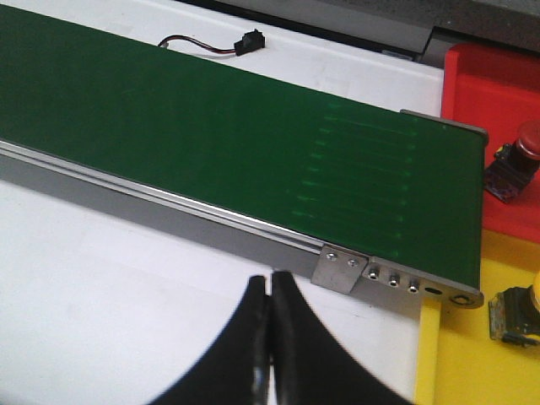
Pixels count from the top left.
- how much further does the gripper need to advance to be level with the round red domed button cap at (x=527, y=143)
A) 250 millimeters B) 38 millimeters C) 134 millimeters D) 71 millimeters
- A
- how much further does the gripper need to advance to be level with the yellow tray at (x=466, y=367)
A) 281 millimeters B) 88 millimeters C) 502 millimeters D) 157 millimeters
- D
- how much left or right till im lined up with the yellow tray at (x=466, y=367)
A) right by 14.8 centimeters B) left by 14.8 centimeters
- A
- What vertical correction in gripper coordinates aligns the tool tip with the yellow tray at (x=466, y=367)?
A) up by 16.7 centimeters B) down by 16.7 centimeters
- B
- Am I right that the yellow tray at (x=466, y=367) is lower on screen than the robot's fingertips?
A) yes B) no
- A
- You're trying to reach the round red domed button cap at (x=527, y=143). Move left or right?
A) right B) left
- A
